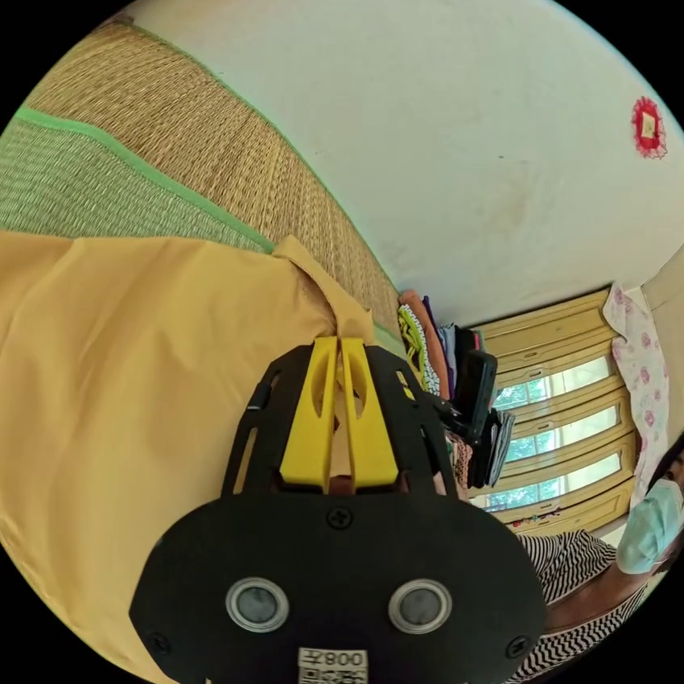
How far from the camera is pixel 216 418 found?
142mm

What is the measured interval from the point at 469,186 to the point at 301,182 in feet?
1.511

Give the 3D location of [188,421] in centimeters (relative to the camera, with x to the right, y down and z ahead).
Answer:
(-10.3, 5.3, 12.6)

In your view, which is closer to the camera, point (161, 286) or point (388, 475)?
point (388, 475)

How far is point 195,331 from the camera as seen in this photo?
14.8cm

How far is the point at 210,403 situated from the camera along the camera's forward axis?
14.3 centimetres

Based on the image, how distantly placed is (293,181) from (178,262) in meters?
0.319

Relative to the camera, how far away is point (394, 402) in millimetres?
84

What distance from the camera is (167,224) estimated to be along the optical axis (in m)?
0.141

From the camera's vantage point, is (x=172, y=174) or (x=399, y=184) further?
(x=399, y=184)

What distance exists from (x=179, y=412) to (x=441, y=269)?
102.4 centimetres

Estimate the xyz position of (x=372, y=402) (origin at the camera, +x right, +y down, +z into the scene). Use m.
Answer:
(0.012, 0.023, 0.084)

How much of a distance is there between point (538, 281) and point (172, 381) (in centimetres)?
164.1

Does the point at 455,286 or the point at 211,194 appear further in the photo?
the point at 455,286

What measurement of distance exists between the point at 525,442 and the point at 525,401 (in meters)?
0.338

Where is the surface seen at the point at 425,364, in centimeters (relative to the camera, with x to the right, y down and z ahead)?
(32.8, 8.9, 85.7)

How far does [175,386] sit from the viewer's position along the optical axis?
0.127 m

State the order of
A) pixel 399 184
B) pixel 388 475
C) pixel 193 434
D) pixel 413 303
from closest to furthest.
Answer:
pixel 388 475 < pixel 193 434 < pixel 399 184 < pixel 413 303

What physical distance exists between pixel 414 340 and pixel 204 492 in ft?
2.840

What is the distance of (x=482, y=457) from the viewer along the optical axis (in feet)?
3.511

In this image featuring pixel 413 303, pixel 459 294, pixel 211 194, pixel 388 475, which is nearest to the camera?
pixel 388 475

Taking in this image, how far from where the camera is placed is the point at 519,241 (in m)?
0.701

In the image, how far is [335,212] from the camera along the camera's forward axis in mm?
501
